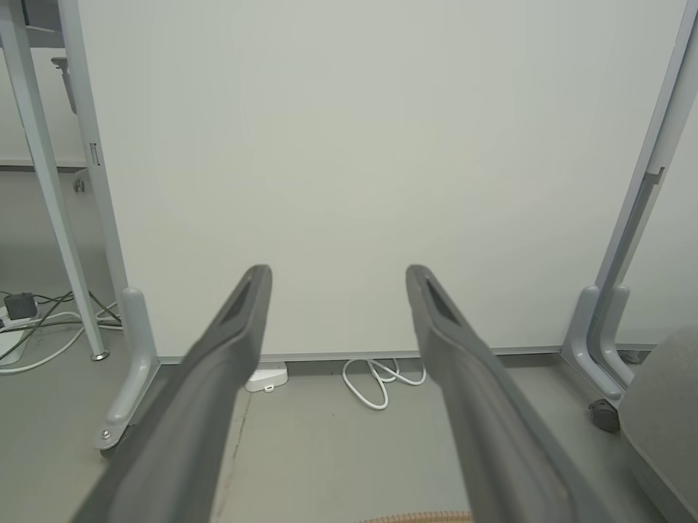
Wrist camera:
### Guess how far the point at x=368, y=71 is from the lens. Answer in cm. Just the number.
55.1

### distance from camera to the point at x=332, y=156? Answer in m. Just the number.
0.604

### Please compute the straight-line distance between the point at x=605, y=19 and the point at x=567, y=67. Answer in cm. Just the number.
9.0

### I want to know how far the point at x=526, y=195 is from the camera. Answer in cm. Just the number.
66.7

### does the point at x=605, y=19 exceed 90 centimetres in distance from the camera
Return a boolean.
false

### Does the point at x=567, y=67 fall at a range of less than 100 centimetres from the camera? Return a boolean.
true

